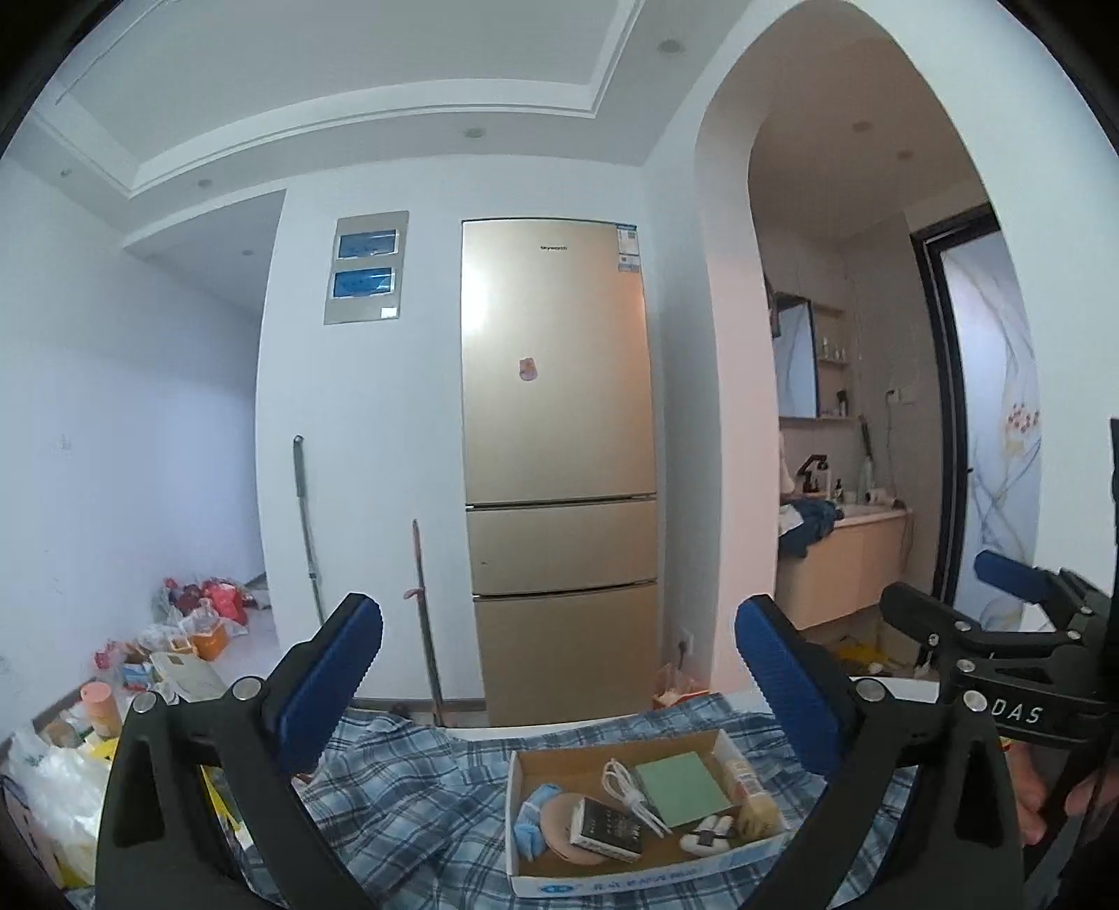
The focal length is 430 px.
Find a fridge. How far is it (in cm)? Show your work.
Position in the image: (557, 390)
Edge pixels: (465, 474), (654, 466)
Size in pixels = √((654 - 465)² + (474 - 466)²) = 189 px
Actual size ≈ 51.7 cm
Distance = focal length × actual size / size in pixels = 430 × 51.7 / 189 = 117.6 cm
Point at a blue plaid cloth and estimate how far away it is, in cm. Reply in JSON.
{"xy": [410, 803], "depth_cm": 31.5}
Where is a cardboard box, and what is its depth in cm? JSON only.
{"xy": [577, 769], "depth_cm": 39.9}
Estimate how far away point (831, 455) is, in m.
1.84
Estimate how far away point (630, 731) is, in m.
0.49
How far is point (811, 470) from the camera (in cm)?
171.7
